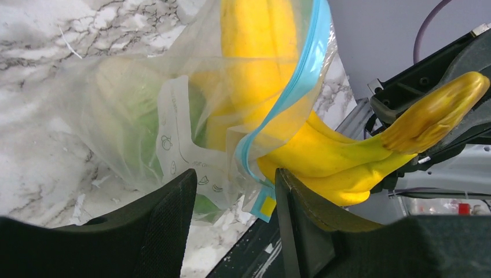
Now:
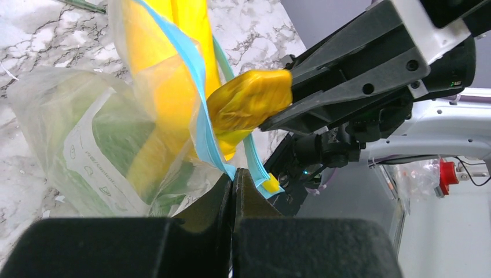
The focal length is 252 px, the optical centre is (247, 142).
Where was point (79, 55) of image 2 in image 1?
[135, 39]
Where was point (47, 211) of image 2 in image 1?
[82, 195]
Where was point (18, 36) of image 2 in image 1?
[83, 11]
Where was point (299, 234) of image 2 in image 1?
on the gripper
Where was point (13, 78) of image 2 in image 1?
[72, 52]
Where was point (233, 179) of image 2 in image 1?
on the gripper
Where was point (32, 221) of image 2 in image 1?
[66, 203]
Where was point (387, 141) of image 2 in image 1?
[429, 172]
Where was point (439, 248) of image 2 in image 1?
out of view
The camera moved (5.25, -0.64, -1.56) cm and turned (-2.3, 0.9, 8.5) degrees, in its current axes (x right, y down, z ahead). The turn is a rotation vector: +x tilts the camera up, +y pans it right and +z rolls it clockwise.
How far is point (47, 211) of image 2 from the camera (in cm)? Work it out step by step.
Match in image 1: (82, 195)
Lens distortion: small
Corrected for the turn = (82, 195) rotated by (2.3, -0.9, -8.5) degrees = (87, 209)
Parallax in x = 87 − 47 = 40 px
Pixels from centre = 87 − 247 = -160 px
Depth = (focal length × move right − pixels from centre × move ahead) ÷ parallax = (252 × 5.25 − (-160) × (-1.56)) ÷ 40 = (1323 − 249.6) ÷ 40 = 1073.4 ÷ 40 = 26.8 cm
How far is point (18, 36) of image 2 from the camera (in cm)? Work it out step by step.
Match in image 1: (83, 11)
Lens distortion: small
Corrected for the turn = (83, 11) rotated by (2.3, -0.9, -8.5) degrees = (55, 23)
Parallax in x = 55 − 18 = 37 px
Pixels from centre = 55 − 247 = -192 px
Depth = (focal length × move right − pixels from centre × move ahead) ÷ parallax = (252 × 5.25 − (-192) × (-1.56)) ÷ 37 = (1323 − 299.52) ÷ 37 = 1023.48 ÷ 37 = 27.7 cm
